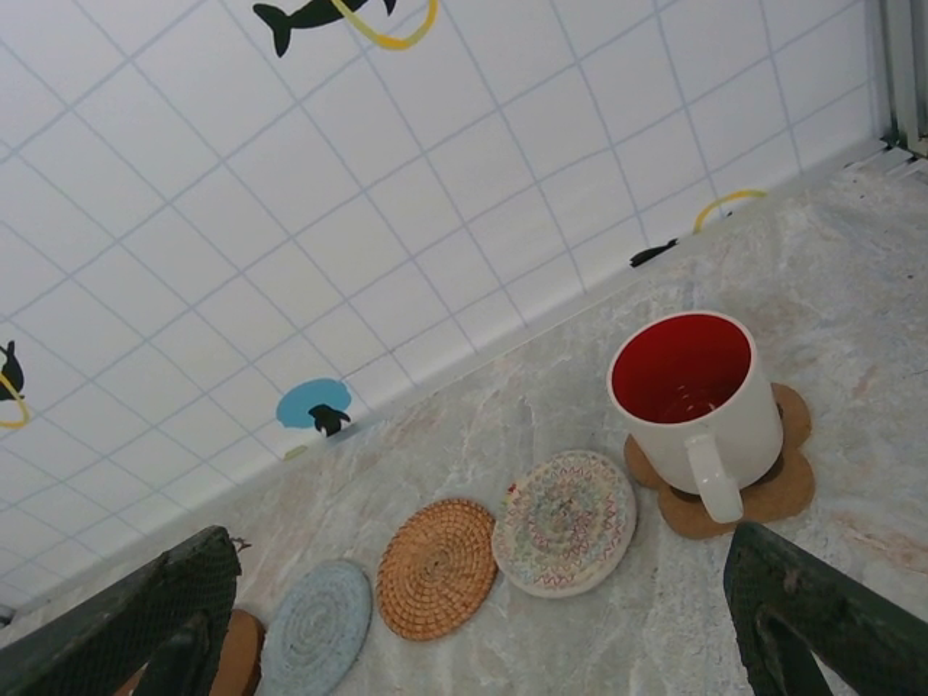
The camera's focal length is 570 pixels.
If the gripper is at the image centre, which way, left or right, must it move in the image to reach the cup?

right

Splitting the image down the middle, would the left piece hold more or less of the cup than the right piece?

less

